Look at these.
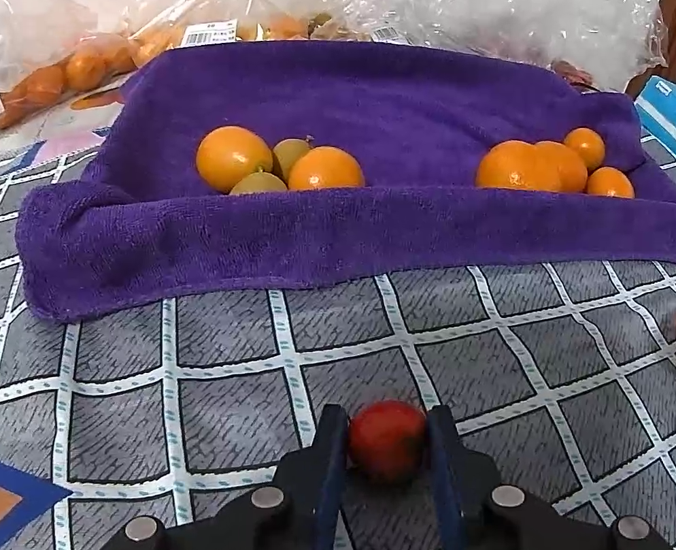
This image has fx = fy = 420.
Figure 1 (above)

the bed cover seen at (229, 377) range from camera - 13.2 cm
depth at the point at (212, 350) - 13.9 cm
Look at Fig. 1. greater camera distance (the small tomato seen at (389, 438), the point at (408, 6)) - the point at (408, 6)
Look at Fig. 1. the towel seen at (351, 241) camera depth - 15.4 cm
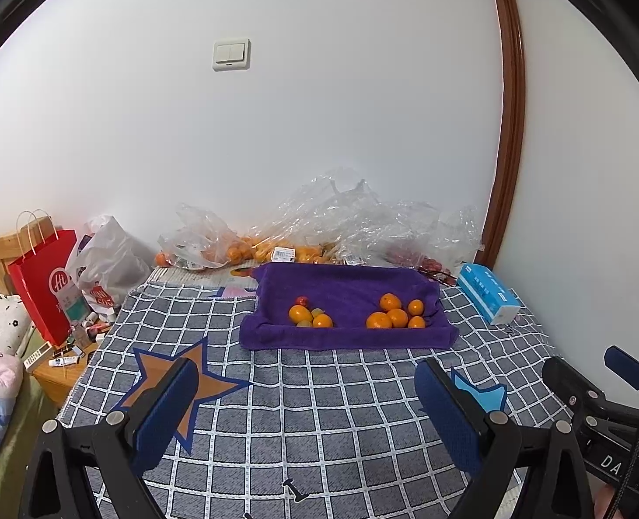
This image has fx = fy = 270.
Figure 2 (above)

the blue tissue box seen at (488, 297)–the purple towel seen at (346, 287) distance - 31.2 cm
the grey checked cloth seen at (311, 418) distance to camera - 28.3 cm
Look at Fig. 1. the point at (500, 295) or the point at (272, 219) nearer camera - the point at (272, 219)
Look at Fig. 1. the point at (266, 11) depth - 32.2 cm
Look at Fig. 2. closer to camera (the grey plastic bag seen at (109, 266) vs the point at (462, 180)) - the grey plastic bag seen at (109, 266)
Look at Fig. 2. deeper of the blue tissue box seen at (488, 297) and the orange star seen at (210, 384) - the blue tissue box
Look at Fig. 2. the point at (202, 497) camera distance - 17.2 cm
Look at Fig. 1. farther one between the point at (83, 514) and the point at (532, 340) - the point at (532, 340)
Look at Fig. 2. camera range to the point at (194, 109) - 52.8 cm
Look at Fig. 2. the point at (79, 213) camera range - 57.1 cm
